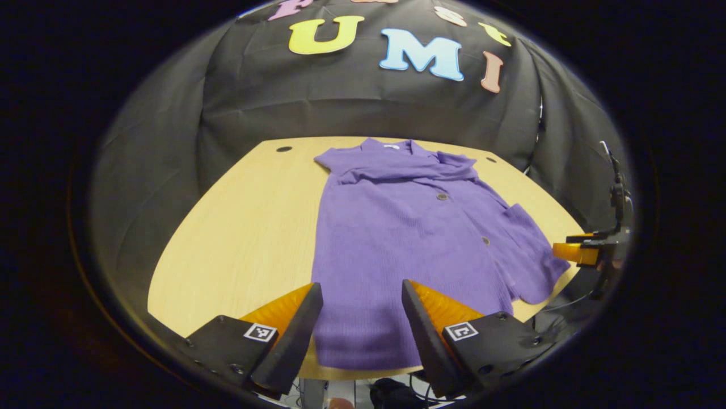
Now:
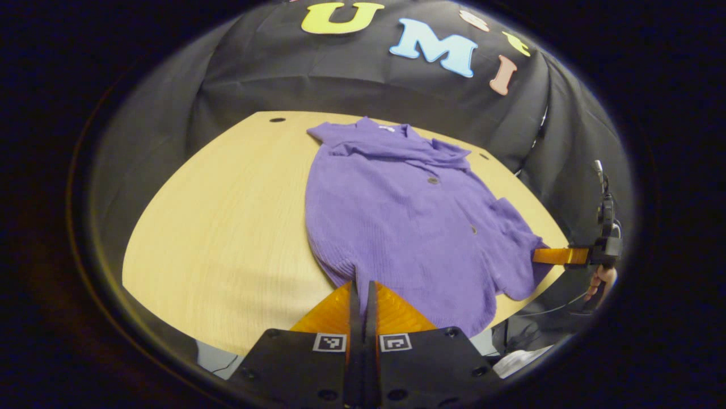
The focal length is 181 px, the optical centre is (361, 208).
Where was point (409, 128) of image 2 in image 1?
[413, 143]
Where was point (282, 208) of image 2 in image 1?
[301, 239]
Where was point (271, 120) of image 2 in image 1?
[278, 150]
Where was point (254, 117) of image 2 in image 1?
[261, 148]
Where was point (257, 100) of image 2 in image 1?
[261, 128]
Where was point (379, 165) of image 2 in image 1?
[387, 188]
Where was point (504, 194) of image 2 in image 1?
[516, 198]
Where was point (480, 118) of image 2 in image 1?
[480, 120]
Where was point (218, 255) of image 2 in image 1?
[244, 288]
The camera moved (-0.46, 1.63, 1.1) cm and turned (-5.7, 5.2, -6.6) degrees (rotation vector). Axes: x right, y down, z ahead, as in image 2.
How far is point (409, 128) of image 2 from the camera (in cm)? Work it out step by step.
Match in image 1: (413, 143)
Lens distortion: too large to triangulate
Depth by eye ~ 57.4 cm
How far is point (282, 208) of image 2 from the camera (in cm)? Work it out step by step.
Match in image 1: (301, 239)
Lens distortion: small
With the camera's turn undone = (301, 239) rotated by (5.7, -5.2, 6.6) degrees = (281, 213)
Parallax in y = 213 - 208 = 5 px, too small to triangulate
Depth by eye ~ 25.2 cm
